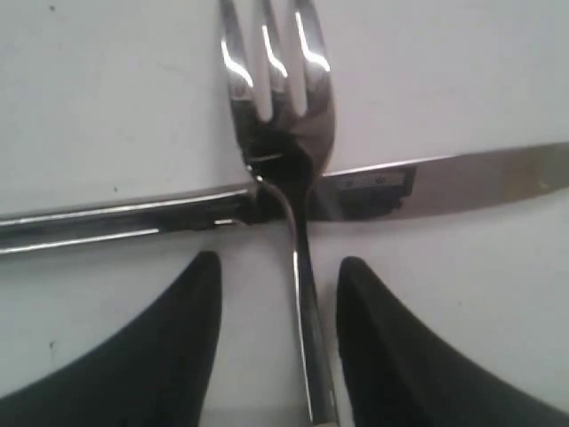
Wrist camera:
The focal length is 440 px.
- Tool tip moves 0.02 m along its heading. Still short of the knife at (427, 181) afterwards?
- No.
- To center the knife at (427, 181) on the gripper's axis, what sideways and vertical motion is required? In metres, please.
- 0.039 m right and 0.034 m up to line up with the knife at (427, 181).
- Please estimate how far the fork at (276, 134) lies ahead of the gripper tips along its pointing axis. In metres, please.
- I'd say 0.006 m.
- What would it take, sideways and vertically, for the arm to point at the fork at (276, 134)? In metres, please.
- Approximately 0.001 m left and 0.047 m up.
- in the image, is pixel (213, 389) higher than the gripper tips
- No.
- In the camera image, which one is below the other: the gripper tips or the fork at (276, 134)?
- In the camera image, the gripper tips are below the fork at (276, 134).
